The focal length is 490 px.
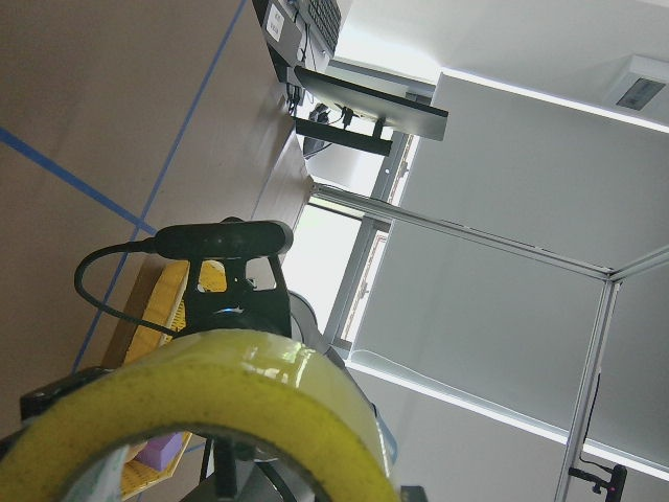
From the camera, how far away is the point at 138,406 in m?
0.113

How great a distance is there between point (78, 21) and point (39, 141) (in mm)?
120

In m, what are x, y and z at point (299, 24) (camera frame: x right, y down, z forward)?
(-0.086, -0.560, 1.190)

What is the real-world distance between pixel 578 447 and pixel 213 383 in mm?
1455

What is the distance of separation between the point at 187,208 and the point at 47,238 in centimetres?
28.7

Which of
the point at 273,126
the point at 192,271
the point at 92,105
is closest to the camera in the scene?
the point at 192,271

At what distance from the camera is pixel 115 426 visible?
0.371 feet

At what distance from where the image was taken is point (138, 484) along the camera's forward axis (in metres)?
0.767

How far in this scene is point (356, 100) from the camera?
1.032m

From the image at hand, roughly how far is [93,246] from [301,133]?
741 mm

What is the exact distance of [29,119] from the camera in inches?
17.20

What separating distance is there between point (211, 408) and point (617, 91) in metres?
2.907

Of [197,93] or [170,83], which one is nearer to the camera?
[170,83]

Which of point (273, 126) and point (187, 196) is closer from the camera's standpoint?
point (187, 196)

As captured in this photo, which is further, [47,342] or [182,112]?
[182,112]

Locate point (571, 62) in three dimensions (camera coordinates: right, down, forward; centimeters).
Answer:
(117.6, -94.8, 240.4)

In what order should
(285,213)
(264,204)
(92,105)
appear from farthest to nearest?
(285,213) > (264,204) > (92,105)

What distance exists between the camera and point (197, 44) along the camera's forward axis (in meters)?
0.661

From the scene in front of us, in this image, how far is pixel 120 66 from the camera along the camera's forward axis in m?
0.530

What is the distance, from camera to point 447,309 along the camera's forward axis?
2.426 m

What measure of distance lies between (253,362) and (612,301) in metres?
1.516

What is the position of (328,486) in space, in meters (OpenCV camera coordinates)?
(-0.001, 0.054, 0.112)

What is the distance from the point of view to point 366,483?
11.2 centimetres
